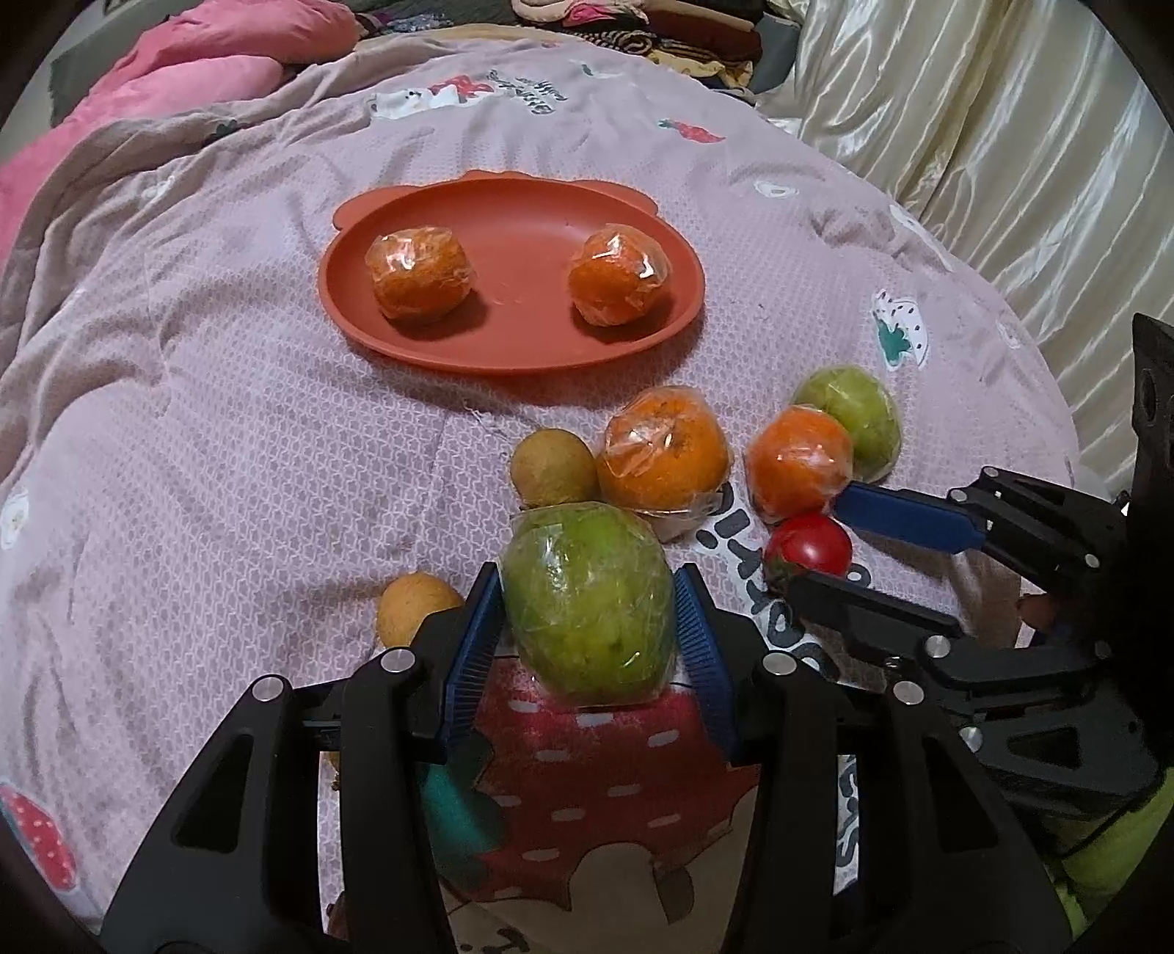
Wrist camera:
Between the plate and the blanket at column 218, row 481, which is at greater depth? the plate
The green fruit at column 585, row 571 or the tomato at column 808, row 541: which one is farther away from the camera? the tomato
Would you say the green fruit at column 585, row 571 is wider than 1.9cm? (Y/N) Y
